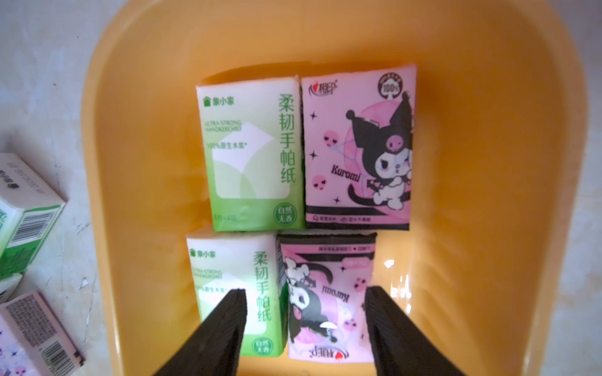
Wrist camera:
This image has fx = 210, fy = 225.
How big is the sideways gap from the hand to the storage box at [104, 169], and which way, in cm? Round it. 8 left
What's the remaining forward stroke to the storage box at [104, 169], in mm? 15
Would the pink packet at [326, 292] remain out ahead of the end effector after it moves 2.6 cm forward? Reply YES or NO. NO
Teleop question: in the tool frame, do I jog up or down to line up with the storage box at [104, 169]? up
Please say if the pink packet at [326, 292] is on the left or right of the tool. right
